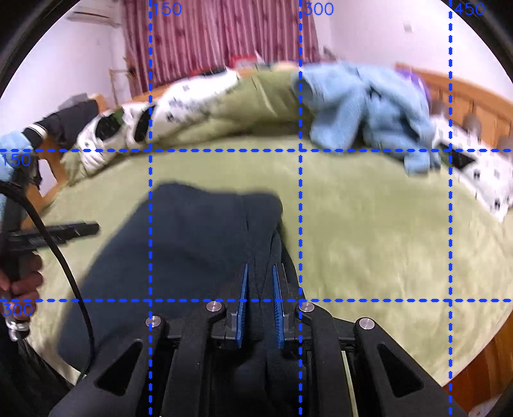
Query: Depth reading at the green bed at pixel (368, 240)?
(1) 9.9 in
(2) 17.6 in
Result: (1) 9.9 in
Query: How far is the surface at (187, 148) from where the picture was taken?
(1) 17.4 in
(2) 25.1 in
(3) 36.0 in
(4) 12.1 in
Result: (2) 25.1 in
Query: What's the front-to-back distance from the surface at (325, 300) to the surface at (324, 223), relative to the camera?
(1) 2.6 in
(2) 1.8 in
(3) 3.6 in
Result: (3) 3.6 in
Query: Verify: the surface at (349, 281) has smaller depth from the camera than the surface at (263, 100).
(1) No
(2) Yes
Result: (2) Yes
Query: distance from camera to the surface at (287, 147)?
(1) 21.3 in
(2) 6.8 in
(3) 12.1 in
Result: (1) 21.3 in
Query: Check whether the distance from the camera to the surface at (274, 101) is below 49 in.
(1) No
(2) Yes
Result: (2) Yes
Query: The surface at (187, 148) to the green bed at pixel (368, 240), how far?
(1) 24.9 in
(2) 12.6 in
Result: (1) 24.9 in
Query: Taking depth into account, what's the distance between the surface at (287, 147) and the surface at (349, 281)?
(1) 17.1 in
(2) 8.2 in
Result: (1) 17.1 in
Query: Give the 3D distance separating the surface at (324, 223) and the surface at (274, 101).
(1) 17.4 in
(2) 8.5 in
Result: (1) 17.4 in
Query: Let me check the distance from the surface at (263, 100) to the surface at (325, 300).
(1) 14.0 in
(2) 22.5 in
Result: (2) 22.5 in
